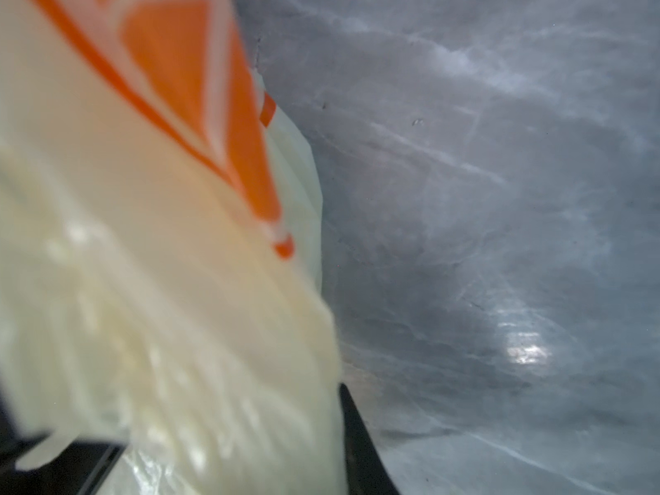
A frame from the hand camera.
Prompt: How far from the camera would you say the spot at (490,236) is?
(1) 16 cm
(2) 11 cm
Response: 2

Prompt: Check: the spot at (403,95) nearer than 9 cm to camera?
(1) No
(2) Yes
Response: 1

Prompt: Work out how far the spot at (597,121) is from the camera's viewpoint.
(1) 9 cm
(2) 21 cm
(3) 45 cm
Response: 1

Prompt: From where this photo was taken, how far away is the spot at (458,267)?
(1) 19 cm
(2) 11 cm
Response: 2

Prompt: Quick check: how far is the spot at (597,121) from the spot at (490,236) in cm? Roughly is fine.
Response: 4 cm.

